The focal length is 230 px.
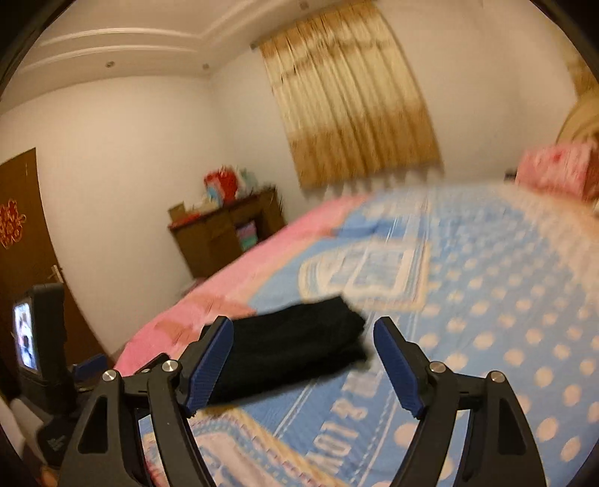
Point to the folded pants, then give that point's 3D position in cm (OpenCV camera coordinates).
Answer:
(292, 352), at (-1.4, 13.2, 30.2)

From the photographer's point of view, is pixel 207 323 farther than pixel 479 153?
No

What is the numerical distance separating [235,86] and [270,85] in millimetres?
588

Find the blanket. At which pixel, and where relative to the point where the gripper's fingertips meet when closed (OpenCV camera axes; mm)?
(487, 318), offset (284, 58, 132)

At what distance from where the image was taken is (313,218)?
1145mm

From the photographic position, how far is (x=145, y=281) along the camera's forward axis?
1.756m

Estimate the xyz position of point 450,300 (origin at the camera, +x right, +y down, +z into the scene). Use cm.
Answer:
(25.8, 7.5, 33.9)

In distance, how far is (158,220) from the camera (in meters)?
1.895

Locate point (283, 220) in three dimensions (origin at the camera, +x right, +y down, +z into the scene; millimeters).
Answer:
(-218, -443, 2680)

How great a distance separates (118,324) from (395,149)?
115.57 inches

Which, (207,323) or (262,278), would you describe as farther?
(262,278)

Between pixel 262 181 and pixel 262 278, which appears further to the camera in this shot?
pixel 262 181

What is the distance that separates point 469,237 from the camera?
49.7cm

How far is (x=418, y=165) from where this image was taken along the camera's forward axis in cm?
183.3

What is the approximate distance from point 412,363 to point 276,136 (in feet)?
8.742

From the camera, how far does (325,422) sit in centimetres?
22.1

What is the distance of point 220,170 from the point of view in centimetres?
238.1

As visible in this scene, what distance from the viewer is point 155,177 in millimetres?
1855

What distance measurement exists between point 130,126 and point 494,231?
2798 mm
